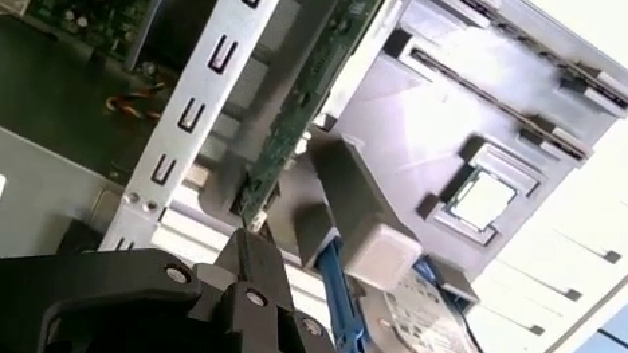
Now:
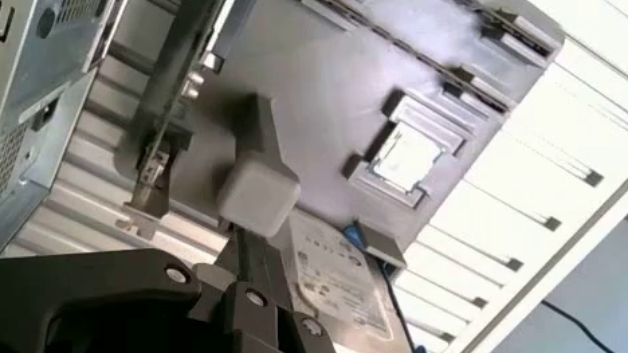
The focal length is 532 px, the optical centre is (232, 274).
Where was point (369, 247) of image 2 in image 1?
[445, 284]
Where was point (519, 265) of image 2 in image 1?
[578, 295]
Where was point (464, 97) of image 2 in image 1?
[544, 145]
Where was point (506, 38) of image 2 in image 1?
[589, 91]
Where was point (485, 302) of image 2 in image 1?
[542, 330]
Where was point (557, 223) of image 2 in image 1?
[617, 256]
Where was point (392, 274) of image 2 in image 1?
[465, 308]
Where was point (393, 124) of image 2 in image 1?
[472, 168]
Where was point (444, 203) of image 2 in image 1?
[512, 240]
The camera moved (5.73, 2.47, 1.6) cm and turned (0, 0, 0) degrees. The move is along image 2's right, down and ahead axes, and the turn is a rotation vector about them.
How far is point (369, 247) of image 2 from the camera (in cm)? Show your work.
In image 1: (445, 284)
Lens distortion: small
Corrected for the turn = (445, 284) rotated by (0, 0, 0) degrees = (445, 284)
Shift in x = 445 - 369 = 76 px
Pixels from centre = 445 - 232 = 213 px
Depth = (focal length · move right - pixels from centre · move ahead) / shift = (532 · 5.73 - 213 · 1.6) / 76 = (3048.36 - 340.8) / 76 = 2707.56 / 76 = 35.6 cm
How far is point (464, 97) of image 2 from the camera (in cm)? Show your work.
In image 1: (544, 145)
Lens distortion: small
Corrected for the turn = (544, 145) rotated by (0, 0, 0) degrees = (544, 145)
Shift in x = 544 - 464 = 80 px
Pixels from centre = 544 - 232 = 312 px
Depth = (focal length · move right - pixels from centre · move ahead) / shift = (532 · 5.73 - 312 · 1.6) / 80 = (3048.36 - 499.2) / 80 = 2549.16 / 80 = 31.9 cm
